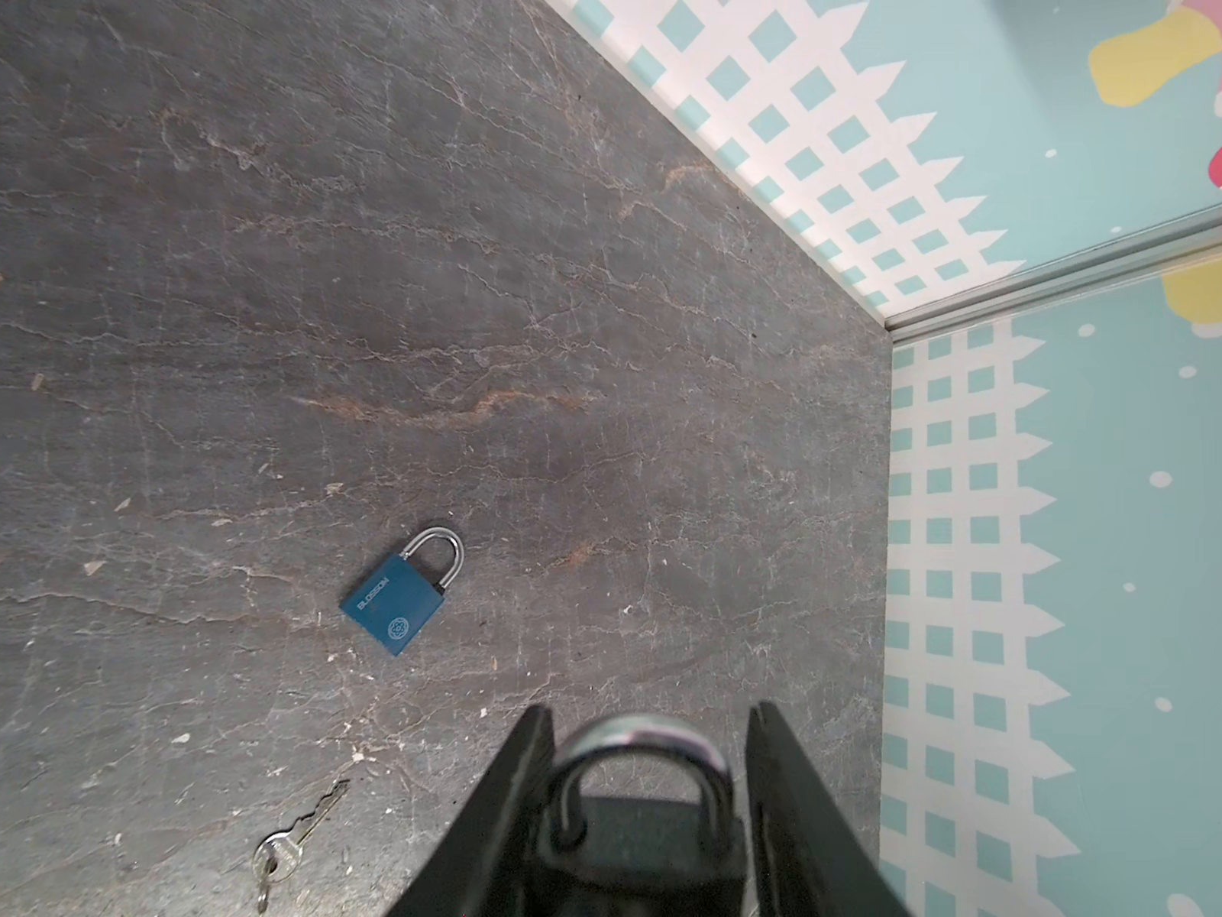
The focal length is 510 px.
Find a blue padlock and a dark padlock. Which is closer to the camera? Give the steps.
Blue padlock: pixel (395, 603), depth ≈ 26.4 cm
Dark padlock: pixel (649, 857), depth ≈ 7.4 cm
Depths: 7.4 < 26.4
Answer: dark padlock
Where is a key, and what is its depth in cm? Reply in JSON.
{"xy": [277, 854], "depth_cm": 23.2}
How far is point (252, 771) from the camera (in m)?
0.231
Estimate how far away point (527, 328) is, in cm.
34.9
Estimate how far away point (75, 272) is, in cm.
21.6
